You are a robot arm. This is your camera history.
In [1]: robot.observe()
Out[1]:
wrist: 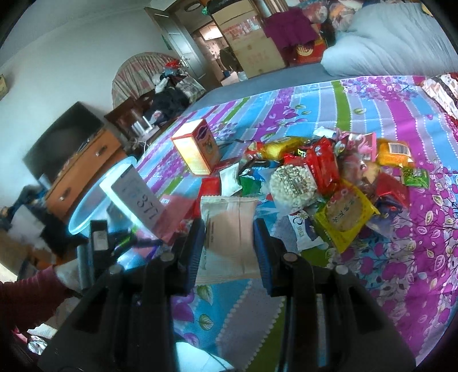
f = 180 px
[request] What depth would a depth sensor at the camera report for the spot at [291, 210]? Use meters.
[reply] around 0.263 m
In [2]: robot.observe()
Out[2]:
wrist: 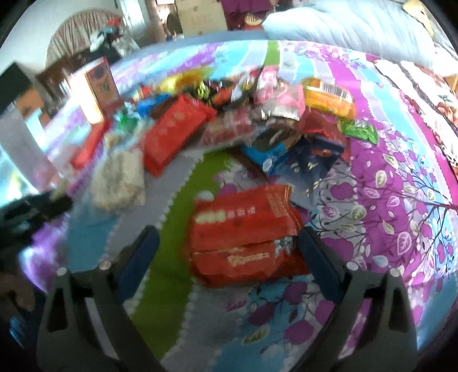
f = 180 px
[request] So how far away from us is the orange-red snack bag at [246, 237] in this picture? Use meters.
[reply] around 0.109 m
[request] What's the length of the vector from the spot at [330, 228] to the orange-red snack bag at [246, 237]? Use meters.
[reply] around 0.078 m
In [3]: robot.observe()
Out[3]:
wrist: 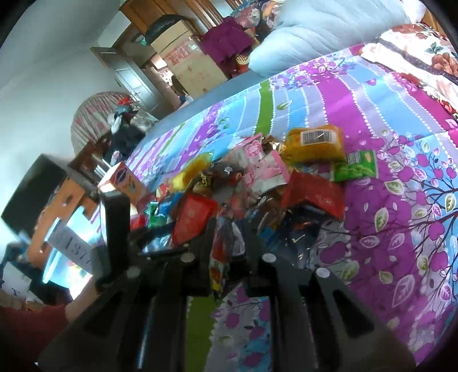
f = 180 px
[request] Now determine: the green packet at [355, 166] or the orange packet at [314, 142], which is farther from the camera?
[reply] the orange packet
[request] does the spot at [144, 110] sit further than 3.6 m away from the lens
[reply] no
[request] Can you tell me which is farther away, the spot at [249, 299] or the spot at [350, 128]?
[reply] the spot at [350, 128]
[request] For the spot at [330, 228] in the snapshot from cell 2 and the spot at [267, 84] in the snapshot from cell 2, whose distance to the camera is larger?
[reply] the spot at [267, 84] in the snapshot from cell 2
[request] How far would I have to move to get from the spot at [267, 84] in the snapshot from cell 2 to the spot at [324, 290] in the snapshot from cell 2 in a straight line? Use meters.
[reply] around 0.249 m
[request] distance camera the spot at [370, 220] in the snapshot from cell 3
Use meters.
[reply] around 0.135 m
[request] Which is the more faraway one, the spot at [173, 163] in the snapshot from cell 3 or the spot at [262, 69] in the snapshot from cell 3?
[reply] the spot at [262, 69] in the snapshot from cell 3
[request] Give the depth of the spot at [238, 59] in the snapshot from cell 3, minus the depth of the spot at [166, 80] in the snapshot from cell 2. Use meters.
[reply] 1.058 m
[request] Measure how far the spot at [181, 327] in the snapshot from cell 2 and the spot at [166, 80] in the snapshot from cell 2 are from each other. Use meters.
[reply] around 0.313 m
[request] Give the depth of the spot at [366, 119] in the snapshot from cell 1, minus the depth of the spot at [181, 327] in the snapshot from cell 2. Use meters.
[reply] 0.239 m
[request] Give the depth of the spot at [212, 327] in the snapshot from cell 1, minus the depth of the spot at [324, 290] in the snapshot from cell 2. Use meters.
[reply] 0.127 m
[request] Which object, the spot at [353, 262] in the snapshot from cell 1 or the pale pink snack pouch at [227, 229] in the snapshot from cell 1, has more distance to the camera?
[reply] the spot at [353, 262] in the snapshot from cell 1
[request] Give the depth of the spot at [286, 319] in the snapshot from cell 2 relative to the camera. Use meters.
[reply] around 0.088 m
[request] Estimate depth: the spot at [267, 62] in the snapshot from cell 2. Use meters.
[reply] around 0.373 m
